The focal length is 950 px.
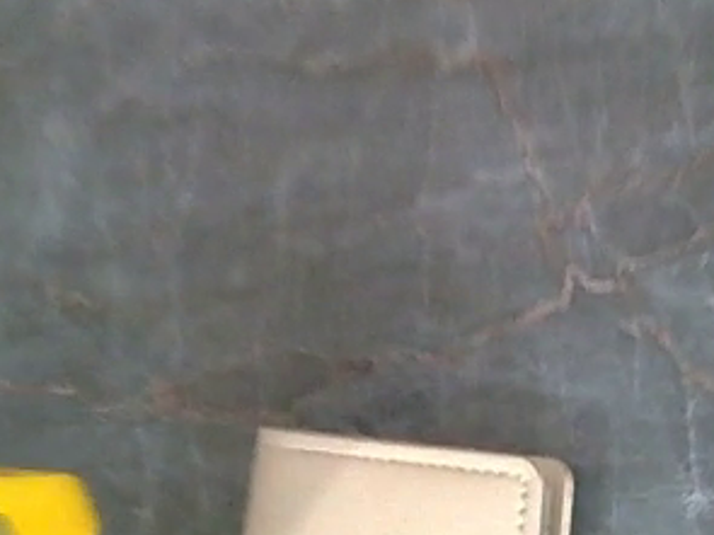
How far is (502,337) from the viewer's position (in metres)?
0.210

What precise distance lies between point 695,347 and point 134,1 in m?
0.211

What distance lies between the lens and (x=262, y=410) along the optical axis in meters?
0.246

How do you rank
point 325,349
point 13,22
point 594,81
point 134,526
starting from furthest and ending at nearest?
point 13,22 → point 134,526 → point 325,349 → point 594,81

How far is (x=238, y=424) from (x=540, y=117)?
0.110 meters

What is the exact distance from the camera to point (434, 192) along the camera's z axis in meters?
0.229

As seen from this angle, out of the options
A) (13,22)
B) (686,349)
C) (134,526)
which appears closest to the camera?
(686,349)

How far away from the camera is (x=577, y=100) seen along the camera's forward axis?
0.211 m

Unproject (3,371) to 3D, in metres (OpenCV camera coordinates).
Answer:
(-0.109, 0.033, 0.310)

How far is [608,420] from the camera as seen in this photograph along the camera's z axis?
191 millimetres

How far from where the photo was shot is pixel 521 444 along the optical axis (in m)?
0.201

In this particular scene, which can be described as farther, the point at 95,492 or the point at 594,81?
the point at 95,492

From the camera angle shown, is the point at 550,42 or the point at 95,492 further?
the point at 95,492

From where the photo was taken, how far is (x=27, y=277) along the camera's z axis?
0.313 metres

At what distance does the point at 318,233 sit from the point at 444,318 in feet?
0.149

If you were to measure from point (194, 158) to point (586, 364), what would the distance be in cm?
13.6

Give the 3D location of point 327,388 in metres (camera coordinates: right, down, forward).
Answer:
(-0.007, 0.030, 0.235)

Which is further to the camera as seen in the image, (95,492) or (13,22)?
(13,22)

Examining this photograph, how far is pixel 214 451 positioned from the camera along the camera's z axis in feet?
0.827

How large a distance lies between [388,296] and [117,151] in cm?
11.4

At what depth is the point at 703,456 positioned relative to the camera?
7.00 inches

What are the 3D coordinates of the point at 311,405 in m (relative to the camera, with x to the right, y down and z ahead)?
(-0.011, 0.034, 0.237)
